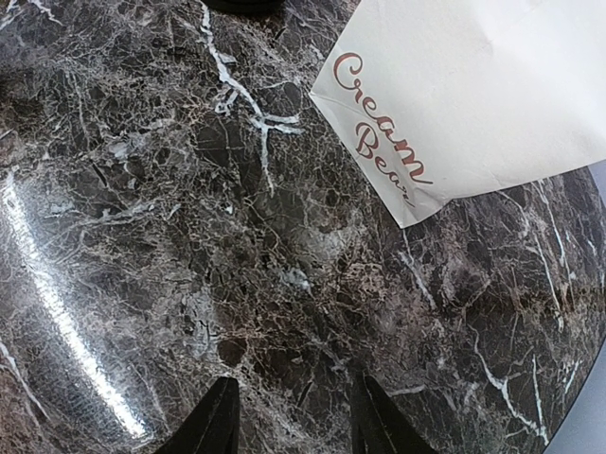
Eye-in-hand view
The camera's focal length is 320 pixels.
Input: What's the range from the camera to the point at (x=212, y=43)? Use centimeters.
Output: 20.1
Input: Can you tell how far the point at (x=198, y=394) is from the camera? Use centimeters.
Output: 15.6
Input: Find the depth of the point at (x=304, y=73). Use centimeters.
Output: 21.3
